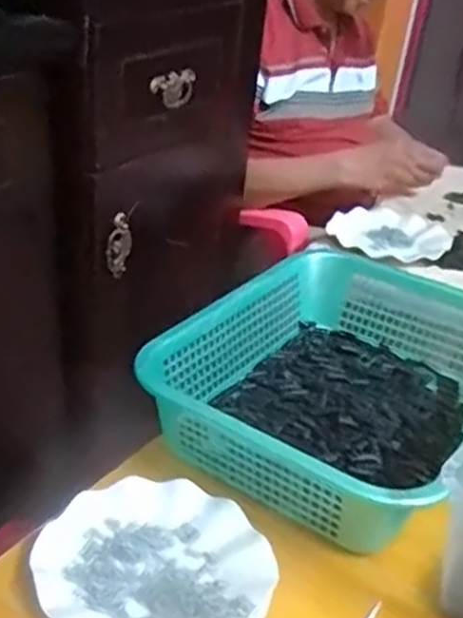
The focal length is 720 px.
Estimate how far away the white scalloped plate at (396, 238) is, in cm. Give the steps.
Edges: (326, 225), (452, 244)
True size ≈ 20.4 cm
Size in the image = sqrt((452 - 326)^2 + (244 - 225)^2) = 127 px
Distance from the camera = focal length * true size / size in the image = 720 * 20.4 / 127 = 115.7 cm
